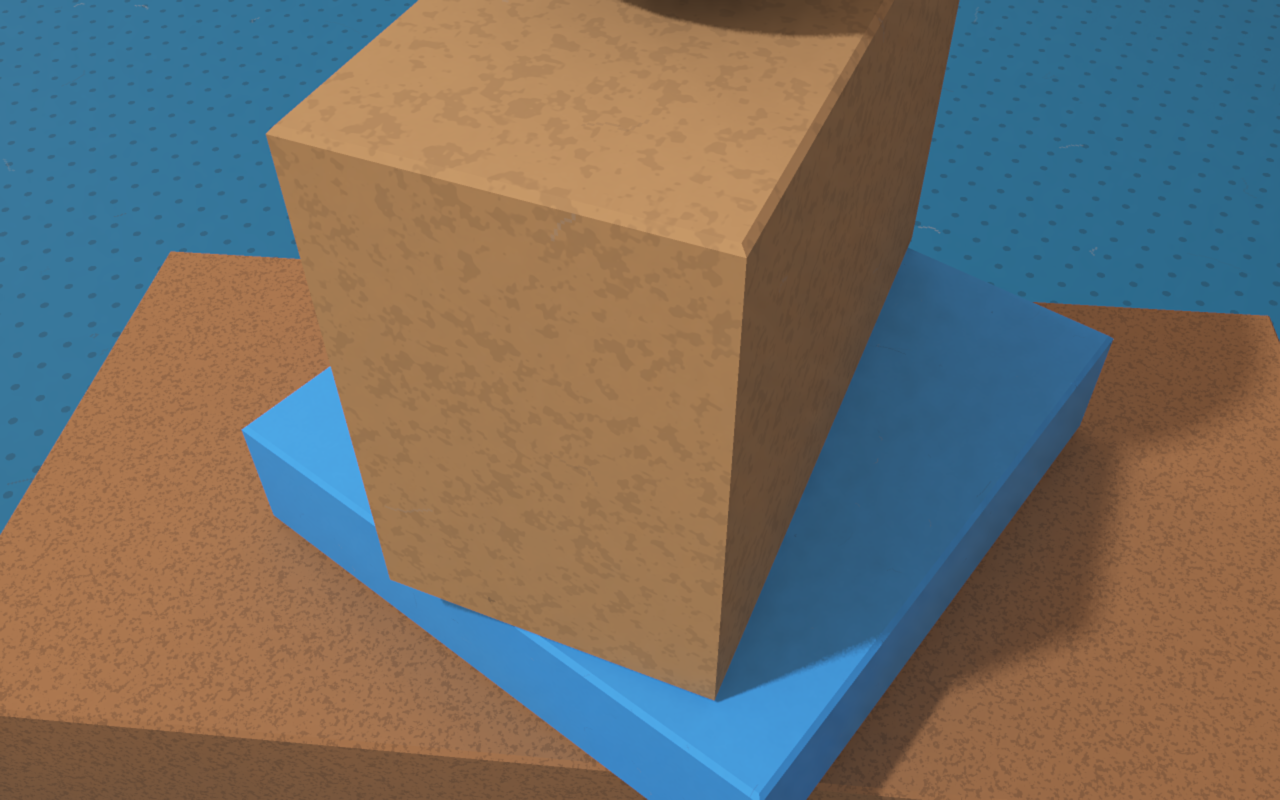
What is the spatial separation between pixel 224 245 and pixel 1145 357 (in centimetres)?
27.2

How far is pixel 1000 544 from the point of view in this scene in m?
0.20

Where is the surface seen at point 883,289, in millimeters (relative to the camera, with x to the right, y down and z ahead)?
(42, -19, 201)

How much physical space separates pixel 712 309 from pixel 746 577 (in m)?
0.05

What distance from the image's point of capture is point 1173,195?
0.38 meters

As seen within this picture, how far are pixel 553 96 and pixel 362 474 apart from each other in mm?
59

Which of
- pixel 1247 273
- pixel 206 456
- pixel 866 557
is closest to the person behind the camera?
pixel 866 557

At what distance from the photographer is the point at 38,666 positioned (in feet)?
0.61

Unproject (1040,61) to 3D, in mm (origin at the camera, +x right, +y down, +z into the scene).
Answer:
(152, -128, 442)

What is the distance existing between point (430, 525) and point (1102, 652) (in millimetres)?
109

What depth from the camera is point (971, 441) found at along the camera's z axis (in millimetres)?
186

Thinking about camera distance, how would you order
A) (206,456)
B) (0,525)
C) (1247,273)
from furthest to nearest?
1. (1247,273)
2. (0,525)
3. (206,456)

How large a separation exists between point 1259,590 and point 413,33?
0.16 m

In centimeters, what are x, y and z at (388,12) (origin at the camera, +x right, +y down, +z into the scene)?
(-10.2, -15.7, 47.3)

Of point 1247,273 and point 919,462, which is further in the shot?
point 1247,273

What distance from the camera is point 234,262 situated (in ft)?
0.84

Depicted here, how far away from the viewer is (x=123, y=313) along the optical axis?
34.7cm

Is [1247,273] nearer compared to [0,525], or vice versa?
[0,525]

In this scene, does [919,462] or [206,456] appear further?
[206,456]

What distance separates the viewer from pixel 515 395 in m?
0.13

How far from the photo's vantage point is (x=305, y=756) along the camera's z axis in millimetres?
181

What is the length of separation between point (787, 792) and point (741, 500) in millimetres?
49

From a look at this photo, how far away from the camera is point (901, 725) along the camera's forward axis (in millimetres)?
178
